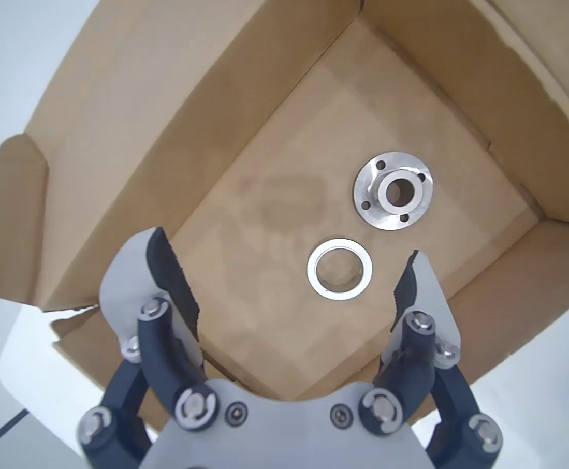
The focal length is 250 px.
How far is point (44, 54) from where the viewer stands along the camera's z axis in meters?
0.302

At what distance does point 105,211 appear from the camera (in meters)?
0.148

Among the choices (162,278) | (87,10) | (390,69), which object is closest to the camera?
(162,278)

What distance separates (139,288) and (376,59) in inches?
7.74

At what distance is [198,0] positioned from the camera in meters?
0.151

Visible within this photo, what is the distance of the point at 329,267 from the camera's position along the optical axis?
20.0 centimetres

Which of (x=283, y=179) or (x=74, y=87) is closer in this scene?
(x=283, y=179)

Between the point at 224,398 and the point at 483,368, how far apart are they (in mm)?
164

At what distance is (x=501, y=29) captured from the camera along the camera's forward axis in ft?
0.334

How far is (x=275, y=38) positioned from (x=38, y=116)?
1.049ft

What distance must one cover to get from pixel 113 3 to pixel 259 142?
228mm

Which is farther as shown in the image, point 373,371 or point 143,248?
point 373,371

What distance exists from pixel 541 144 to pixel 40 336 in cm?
45.6

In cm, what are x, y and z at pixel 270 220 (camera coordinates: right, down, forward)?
(-1.1, -1.1, 19.9)

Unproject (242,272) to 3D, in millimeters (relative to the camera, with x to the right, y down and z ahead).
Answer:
(-35, 32, 210)

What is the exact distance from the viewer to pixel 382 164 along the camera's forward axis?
0.179 m

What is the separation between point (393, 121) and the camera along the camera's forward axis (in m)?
0.173

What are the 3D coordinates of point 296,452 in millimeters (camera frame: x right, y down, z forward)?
(3, 46, 49)

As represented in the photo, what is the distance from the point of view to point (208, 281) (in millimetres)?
215

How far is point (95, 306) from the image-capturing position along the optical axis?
7.88 inches

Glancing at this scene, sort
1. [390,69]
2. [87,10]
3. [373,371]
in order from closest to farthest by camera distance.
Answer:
[390,69], [373,371], [87,10]

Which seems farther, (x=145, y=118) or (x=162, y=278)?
(x=145, y=118)

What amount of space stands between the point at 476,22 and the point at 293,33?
92 mm
